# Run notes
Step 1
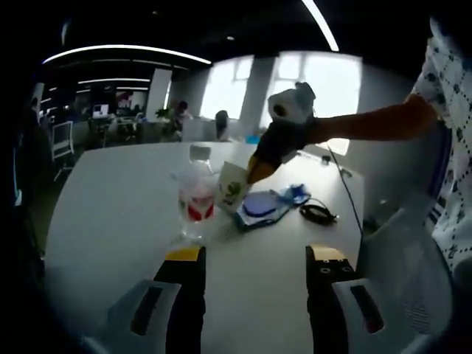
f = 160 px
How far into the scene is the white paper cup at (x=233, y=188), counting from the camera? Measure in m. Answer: 0.27 m
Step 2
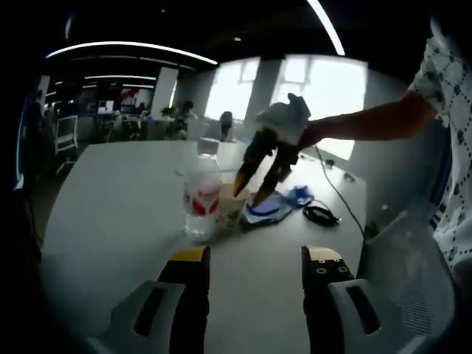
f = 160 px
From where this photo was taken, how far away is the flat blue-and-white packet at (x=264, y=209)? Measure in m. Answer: 0.41 m
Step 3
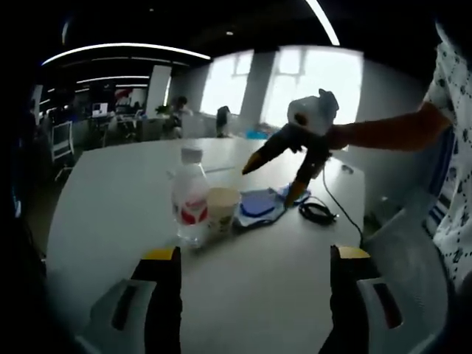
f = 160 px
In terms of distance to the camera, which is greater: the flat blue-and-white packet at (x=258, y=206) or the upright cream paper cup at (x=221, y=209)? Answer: the flat blue-and-white packet
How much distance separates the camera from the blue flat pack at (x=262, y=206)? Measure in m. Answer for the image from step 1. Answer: 0.43 m
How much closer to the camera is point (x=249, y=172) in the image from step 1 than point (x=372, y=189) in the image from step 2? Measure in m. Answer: 1.58 m
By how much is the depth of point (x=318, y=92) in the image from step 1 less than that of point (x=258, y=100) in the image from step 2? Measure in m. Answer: 0.84 m
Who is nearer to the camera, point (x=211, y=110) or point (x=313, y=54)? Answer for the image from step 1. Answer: point (x=313, y=54)
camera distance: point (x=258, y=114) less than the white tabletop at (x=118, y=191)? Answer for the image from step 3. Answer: no
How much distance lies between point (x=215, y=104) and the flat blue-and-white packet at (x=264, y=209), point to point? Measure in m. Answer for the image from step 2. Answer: 4.29 m
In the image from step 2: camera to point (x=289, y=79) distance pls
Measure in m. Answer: 2.56 m
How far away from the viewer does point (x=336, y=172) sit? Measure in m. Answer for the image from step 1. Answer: 1.28 m
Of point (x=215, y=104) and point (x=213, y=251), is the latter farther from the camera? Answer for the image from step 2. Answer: no
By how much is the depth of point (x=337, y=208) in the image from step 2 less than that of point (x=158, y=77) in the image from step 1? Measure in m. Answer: 3.22 m
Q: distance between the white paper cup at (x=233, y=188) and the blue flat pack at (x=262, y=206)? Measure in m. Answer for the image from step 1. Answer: 0.18 m
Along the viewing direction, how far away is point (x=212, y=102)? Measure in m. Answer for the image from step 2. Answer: 4.01 m
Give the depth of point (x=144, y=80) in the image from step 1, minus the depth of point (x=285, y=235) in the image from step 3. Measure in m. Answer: 3.49 m
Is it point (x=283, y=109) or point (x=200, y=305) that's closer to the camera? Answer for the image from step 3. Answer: point (x=200, y=305)
